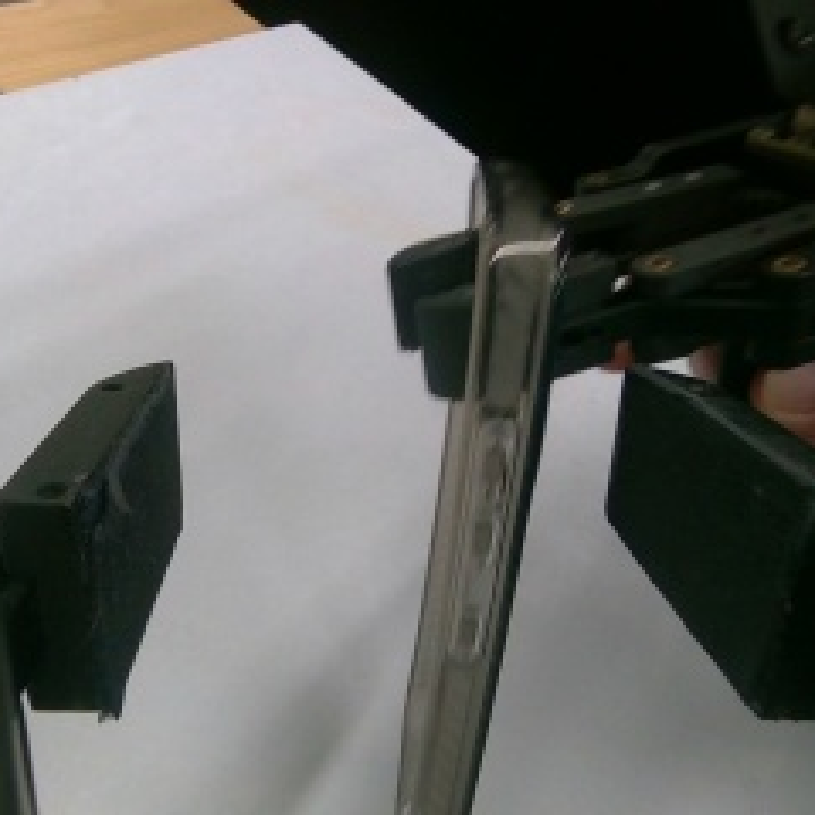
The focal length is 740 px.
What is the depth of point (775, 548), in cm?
7.3
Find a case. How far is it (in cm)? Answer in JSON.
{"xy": [487, 511], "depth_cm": 10.2}
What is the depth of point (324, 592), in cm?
27.2
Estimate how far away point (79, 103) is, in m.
0.396
